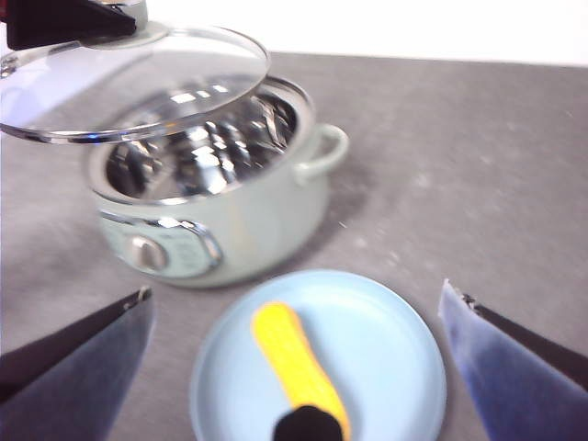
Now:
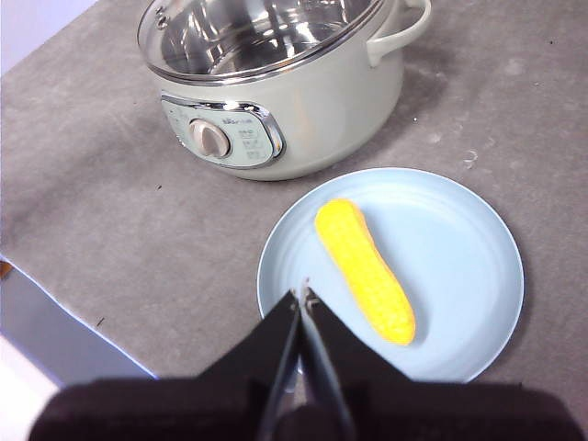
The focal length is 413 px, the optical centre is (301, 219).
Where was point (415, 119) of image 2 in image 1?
[342, 225]
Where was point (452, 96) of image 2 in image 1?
[373, 205]
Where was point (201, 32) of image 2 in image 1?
[142, 149]
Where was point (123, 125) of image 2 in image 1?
[59, 231]
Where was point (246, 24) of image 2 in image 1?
[185, 141]
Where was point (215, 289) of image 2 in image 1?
[148, 404]
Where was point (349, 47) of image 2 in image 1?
[281, 172]
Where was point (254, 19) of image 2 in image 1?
[193, 137]
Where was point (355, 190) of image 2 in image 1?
[290, 293]
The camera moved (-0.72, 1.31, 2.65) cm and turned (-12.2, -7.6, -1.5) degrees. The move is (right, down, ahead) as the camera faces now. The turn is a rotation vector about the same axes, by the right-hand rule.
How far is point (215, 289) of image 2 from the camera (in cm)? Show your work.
Match in image 1: (148, 404)
Lens distortion: small
Without the rotation = (148, 404) rotated by (12.2, 7.6, 1.5) degrees = (212, 298)
Disparity in y = 298 - 289 = 9 px, too small to triangulate
Depth: about 37.4 cm
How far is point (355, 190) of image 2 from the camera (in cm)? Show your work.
Match in image 1: (290, 293)
Lens distortion: small
Without the rotation = (290, 293) rotated by (12.2, 7.6, 1.5) degrees = (344, 205)
Disparity in y = 205 - 190 = 15 px
Pixels from centre = 205 - 219 = -14 px
Depth = (focal length * move down - pixels from centre * move ahead) / disparity = (413 * 1.31 - (-14) * 2.65) / 15 = (541.03 - (-37.1)) / 15 = 578.13 / 15 = 38.5 cm
